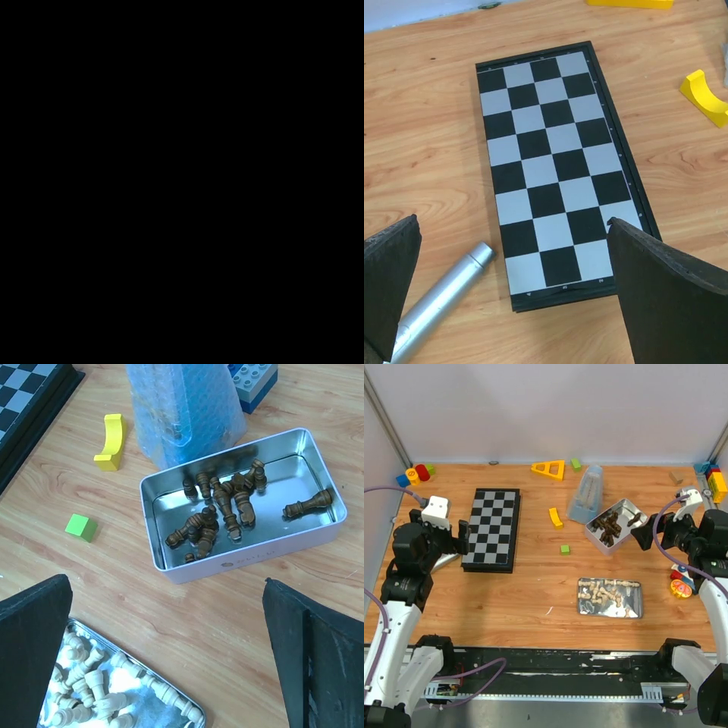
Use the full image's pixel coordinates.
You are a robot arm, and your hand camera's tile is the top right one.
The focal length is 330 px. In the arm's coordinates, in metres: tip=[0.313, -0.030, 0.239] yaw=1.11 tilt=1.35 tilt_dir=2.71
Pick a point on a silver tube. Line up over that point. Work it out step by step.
Silver tube: pixel (443, 296)
Where the gripper would land: (536, 288)
Gap right in the picture ≈ -0.095 m
Gap up in the picture ≈ -0.005 m
Picture right, in the arm's axes = (cos(yaw), sin(yaw)) = (cos(1.11), sin(1.11)) = (0.445, 0.896)
Picture up, in the arm's axes = (-sin(yaw), cos(yaw)) = (-0.896, 0.445)
Move = gap right × picture right + gap up × picture up = -0.095 × (0.445, 0.896) + (-0.005) × (-0.896, 0.445) = (-0.038, -0.087) m
New position = tip + move = (0.313, -0.030) + (-0.038, -0.087) = (0.275, -0.117) m
Length of the move = √((-0.038)² + (-0.087)²) = 0.095 m
Lined up to begin with (within 0.02 m)? 0.095 ≥ 0.02, so no
